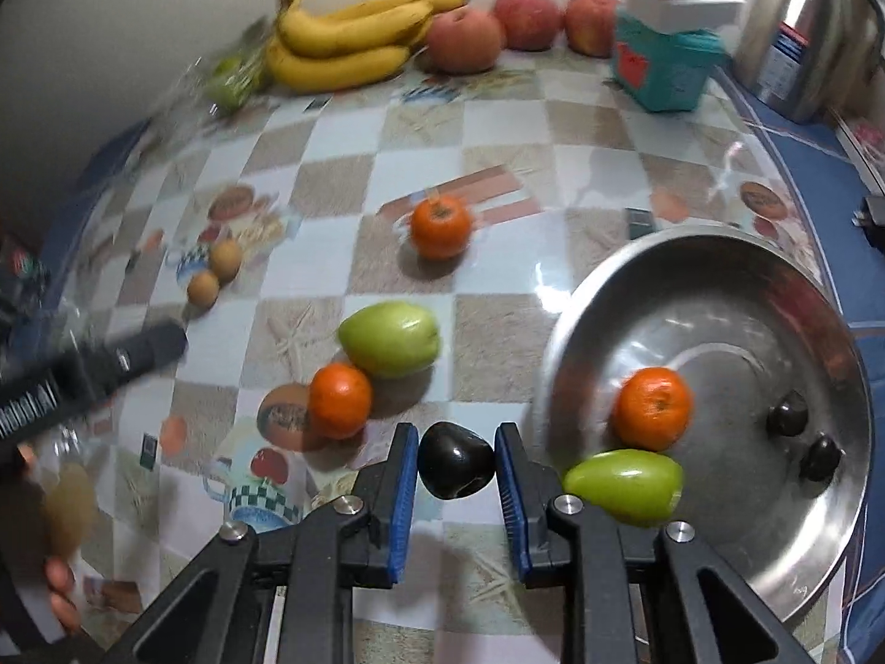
Does the part of the steel bowl seen at (714, 305) fall inside the left half of the frame? -> No.
Would the centre of the photo get closer to the steel bowl seen at (714, 305) if the steel bowl seen at (714, 305) were nudged slightly leftward? -> Yes.
